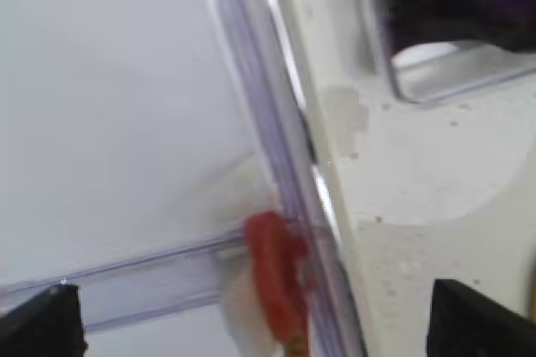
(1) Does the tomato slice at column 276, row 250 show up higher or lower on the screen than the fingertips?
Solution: higher
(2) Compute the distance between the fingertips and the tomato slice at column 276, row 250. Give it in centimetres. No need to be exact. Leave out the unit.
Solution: 5
